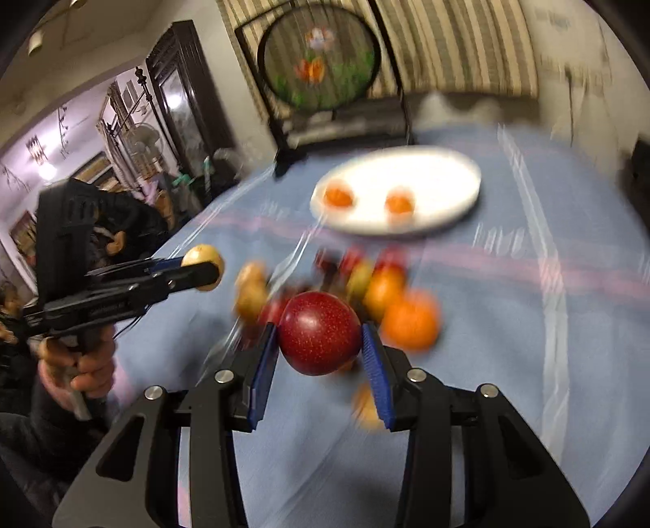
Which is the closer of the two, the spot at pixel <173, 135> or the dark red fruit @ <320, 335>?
the dark red fruit @ <320, 335>
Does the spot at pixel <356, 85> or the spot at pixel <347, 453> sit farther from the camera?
the spot at pixel <356, 85>
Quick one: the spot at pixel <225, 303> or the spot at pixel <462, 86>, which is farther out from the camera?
the spot at pixel <462, 86>
